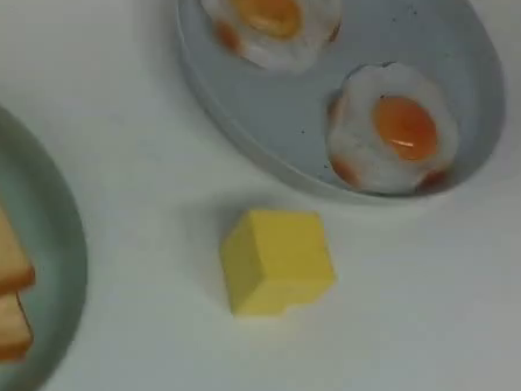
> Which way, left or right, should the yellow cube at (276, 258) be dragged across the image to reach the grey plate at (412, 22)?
right
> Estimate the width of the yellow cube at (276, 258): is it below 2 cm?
No
